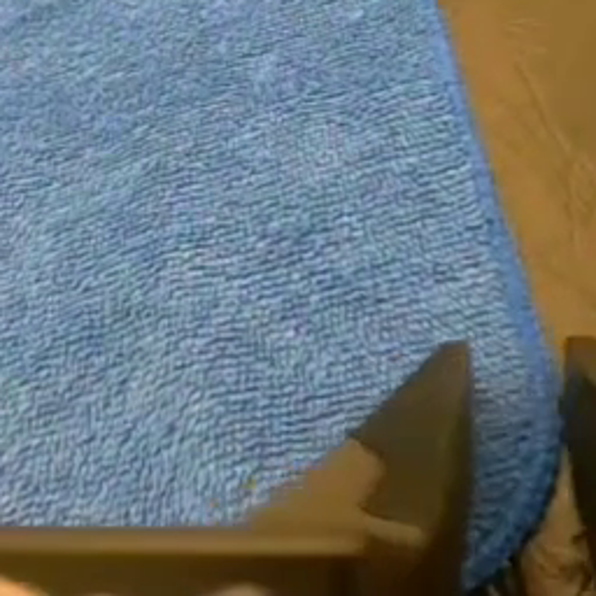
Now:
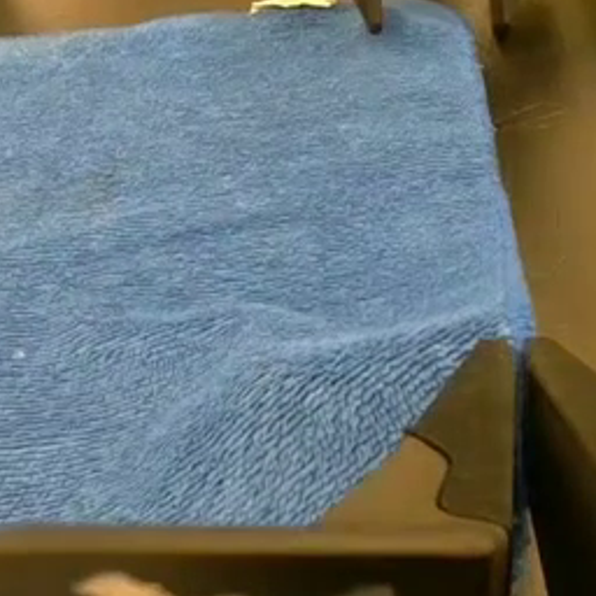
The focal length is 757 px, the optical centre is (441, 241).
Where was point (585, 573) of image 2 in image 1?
on the gripper
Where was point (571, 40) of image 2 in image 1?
out of view
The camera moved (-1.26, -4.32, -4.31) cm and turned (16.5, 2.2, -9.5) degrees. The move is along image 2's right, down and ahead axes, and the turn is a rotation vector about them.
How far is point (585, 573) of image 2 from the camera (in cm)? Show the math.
Same point in image 1: it moves with the camera, so can't triangulate
Depth by eye ≈ 7.3 cm
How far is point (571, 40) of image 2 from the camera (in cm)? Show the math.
Same point in image 1: out of view, so can't triangulate
Depth by eye ≈ 29.3 cm
